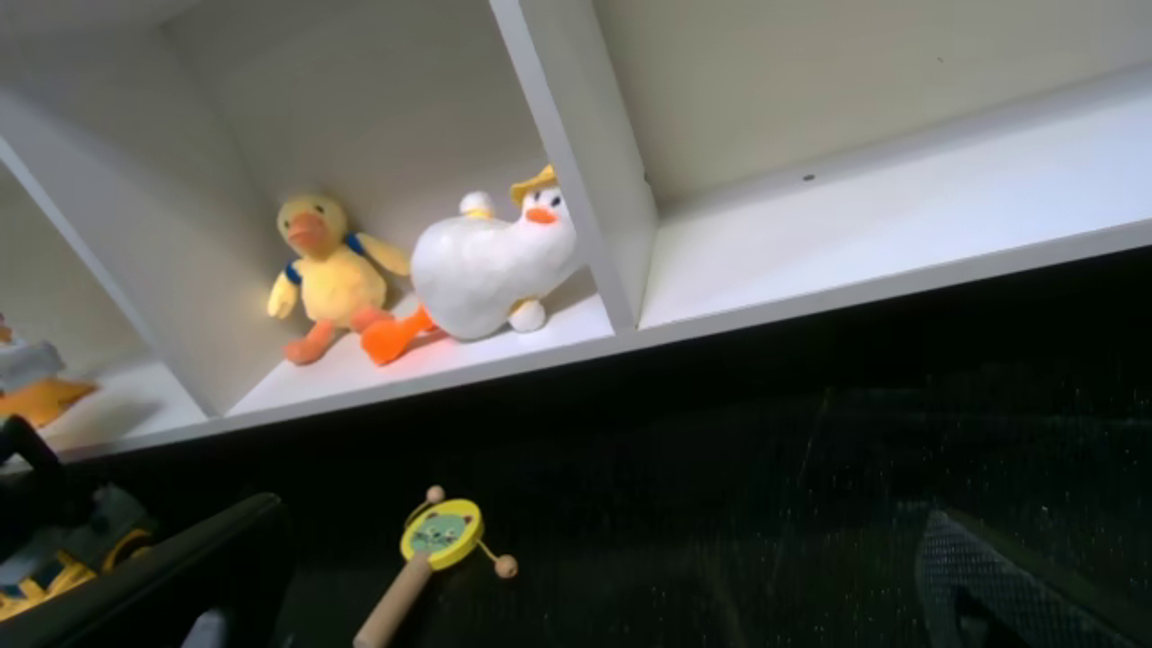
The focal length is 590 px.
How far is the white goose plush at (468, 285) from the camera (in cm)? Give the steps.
Physical span: about 7.6 cm
Edge pixels: (445, 219), (486, 335)
Span in the image = sqrt((486 - 445)^2 + (335 - 219)^2) = 123 px
Depth = focal length * physical span / span in the image = 590 * 7.6 / 123 = 36.5 cm
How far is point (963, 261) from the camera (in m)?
0.267
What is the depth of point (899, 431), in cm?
31.1
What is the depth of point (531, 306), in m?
0.356
